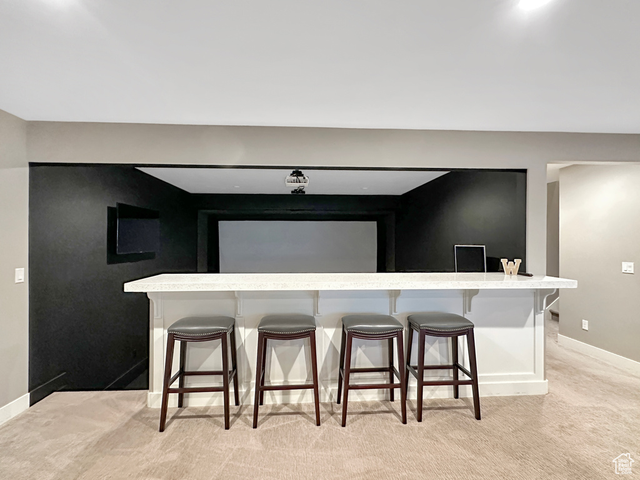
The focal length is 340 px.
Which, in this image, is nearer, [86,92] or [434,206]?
[86,92]

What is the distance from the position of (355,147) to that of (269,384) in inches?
81.0

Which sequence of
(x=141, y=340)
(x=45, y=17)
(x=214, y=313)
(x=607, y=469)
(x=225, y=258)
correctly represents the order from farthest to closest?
(x=225, y=258) → (x=141, y=340) → (x=214, y=313) → (x=607, y=469) → (x=45, y=17)

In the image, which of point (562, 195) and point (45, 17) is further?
point (562, 195)

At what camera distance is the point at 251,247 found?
631 centimetres

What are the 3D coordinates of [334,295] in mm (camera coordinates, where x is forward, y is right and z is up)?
(2764, 118, -445)

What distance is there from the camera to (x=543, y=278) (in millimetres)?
2760

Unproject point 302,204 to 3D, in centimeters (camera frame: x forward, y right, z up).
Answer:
(591, -31, 62)

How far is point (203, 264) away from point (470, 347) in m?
4.65

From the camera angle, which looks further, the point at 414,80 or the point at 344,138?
the point at 344,138

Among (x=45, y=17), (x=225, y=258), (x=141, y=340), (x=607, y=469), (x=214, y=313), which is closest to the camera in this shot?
(x=45, y=17)

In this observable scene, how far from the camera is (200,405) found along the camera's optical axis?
268 cm

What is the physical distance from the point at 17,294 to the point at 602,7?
383cm

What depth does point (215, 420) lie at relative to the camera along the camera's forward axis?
8.05 feet

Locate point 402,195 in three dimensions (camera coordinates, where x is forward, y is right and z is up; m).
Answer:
(5.99, 1.44, 0.78)

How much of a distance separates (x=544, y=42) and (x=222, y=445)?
2825 mm

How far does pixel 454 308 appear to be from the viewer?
2863 millimetres

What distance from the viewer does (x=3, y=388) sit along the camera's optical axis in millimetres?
2443

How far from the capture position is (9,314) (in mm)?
2516

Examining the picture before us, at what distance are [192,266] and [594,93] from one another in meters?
5.40

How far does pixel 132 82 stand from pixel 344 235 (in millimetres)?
4715

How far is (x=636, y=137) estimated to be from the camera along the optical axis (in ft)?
9.82

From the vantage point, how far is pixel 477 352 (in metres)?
2.89
